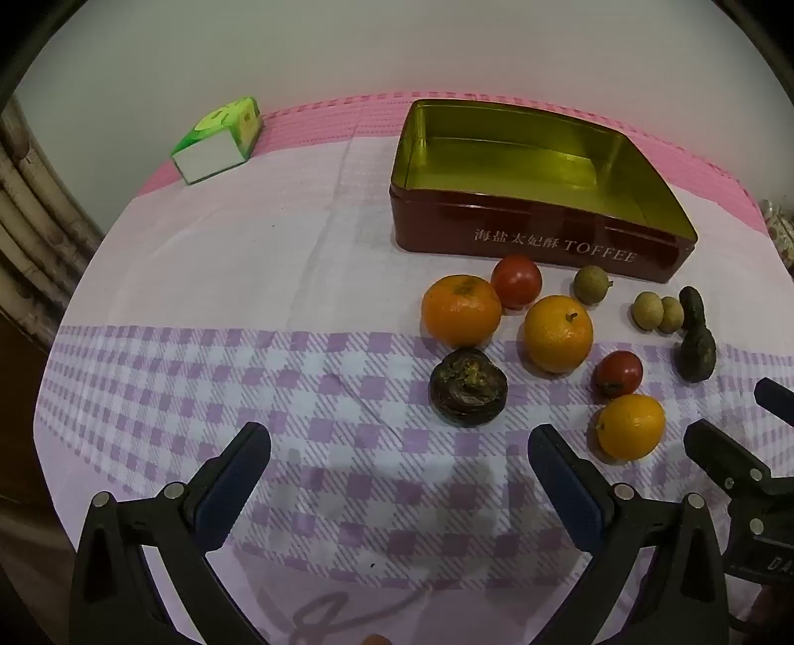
Question: Going to the large orange at [461, 307] after the red tomato at [619, 375], would the gripper head left or right?
A) left B) right
Answer: A

Question: From the camera's view, a person staring at the red tomato at [619, 375] hears 'look at the large orange at [461, 307]'. Which way do they turn, right or left?
A) left B) right
Answer: A

